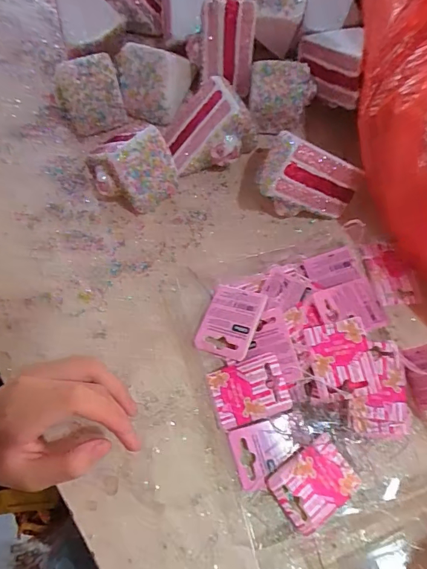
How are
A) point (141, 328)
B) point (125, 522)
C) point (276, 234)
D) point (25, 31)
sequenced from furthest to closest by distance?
point (25, 31)
point (276, 234)
point (141, 328)
point (125, 522)

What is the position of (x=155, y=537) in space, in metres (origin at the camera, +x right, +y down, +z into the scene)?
(-0.041, 0.181, 0.282)

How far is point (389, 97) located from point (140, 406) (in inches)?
12.38

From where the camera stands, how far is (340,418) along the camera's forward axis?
0.978 feet

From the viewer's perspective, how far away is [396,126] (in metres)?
0.301

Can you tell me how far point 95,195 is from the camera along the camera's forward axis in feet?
1.262

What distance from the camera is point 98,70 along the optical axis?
36.7 centimetres

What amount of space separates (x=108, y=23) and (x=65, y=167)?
0.157m

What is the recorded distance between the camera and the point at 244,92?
0.422m

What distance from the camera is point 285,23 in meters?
0.393

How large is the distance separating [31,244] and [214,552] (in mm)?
294

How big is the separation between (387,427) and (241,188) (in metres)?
0.244

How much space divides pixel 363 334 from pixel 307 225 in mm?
122

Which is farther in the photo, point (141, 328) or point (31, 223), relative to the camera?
point (31, 223)

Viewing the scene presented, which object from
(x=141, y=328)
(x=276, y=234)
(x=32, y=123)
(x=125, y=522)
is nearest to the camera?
(x=125, y=522)

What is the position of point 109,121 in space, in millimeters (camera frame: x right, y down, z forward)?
(-105, -165, 398)

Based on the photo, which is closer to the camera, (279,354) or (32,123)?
(279,354)

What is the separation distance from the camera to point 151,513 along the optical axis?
28.9cm

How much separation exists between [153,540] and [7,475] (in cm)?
11.1

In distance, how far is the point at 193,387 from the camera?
12.58 inches

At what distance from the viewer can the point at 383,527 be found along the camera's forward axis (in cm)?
28.4

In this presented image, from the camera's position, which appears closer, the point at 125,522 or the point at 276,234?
the point at 125,522

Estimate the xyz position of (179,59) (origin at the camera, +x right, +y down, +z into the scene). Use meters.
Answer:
(-0.034, -0.227, 0.400)
